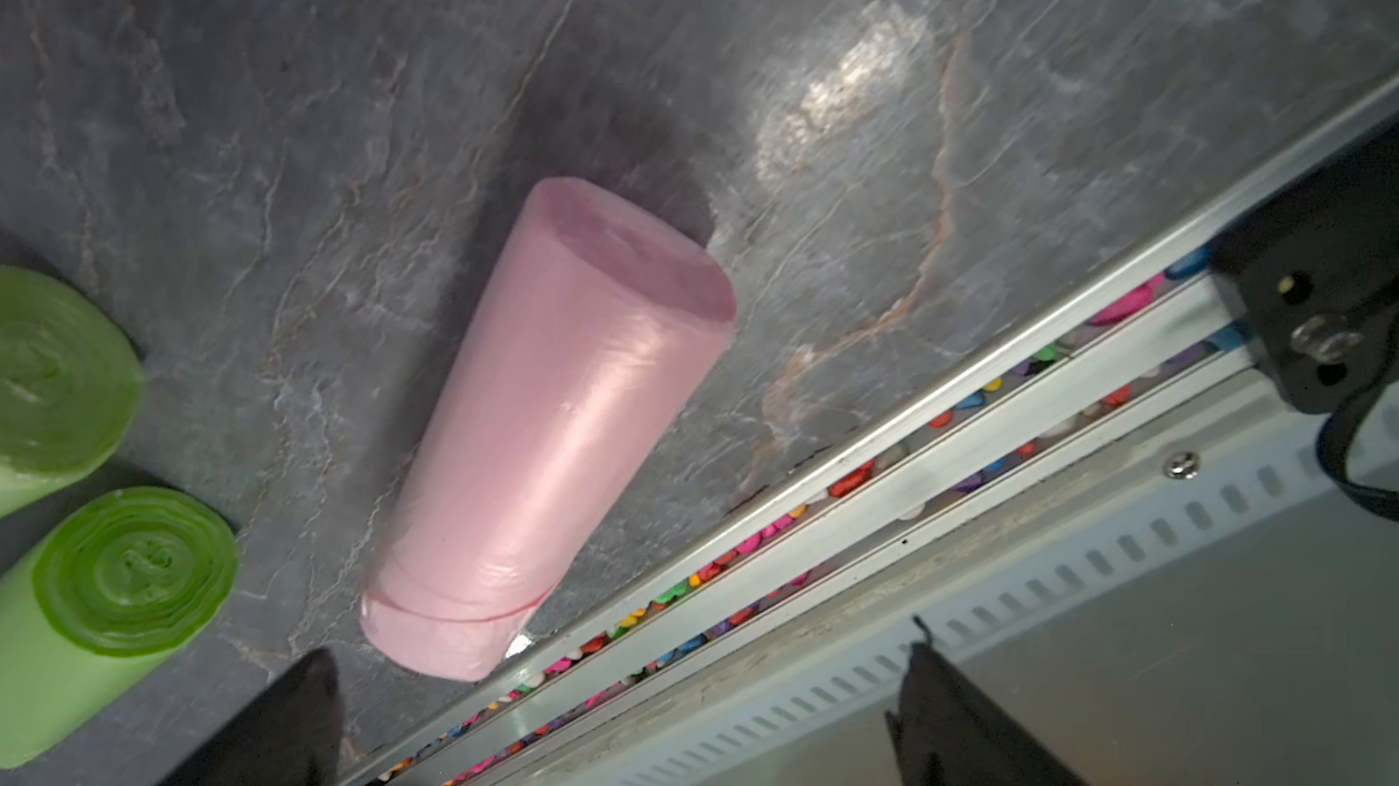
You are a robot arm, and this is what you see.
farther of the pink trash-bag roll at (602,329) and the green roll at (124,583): The green roll.
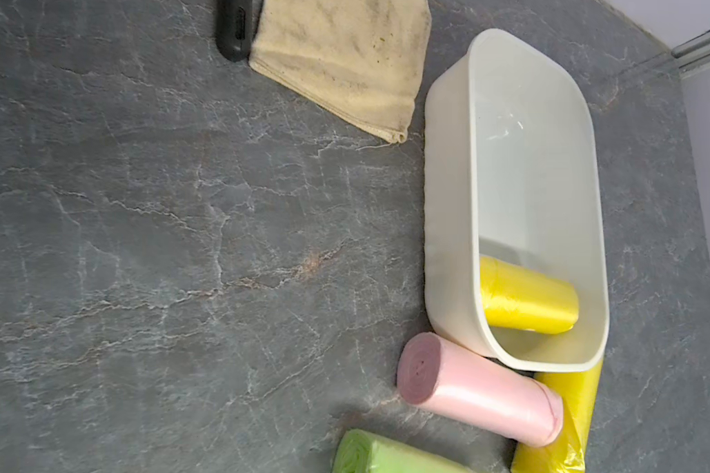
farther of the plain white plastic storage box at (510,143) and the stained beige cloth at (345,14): The plain white plastic storage box.
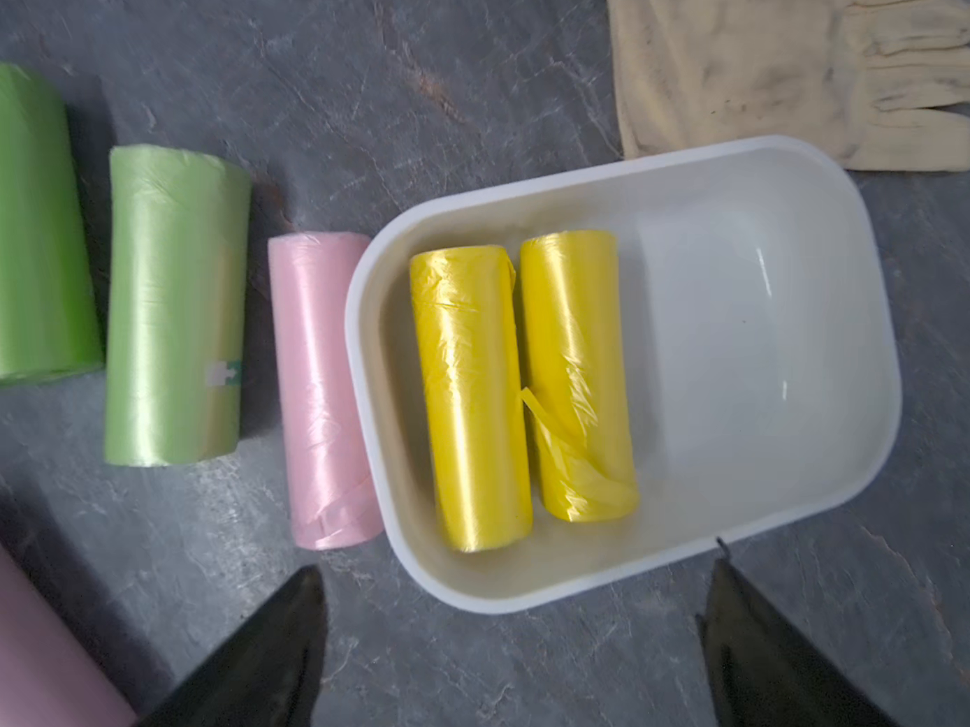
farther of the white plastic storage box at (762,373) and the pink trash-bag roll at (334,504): The white plastic storage box.
